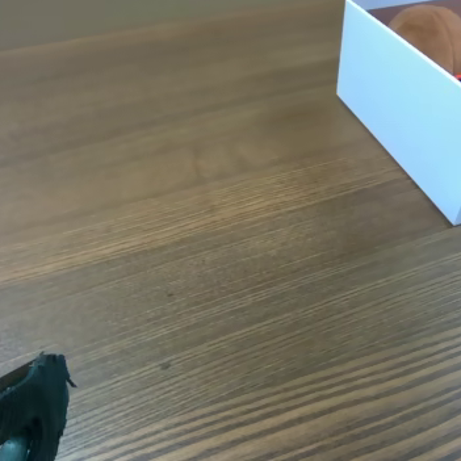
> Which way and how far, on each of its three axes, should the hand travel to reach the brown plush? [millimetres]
Move the gripper 118 millimeters right, 67 millimeters up and 287 millimeters forward.
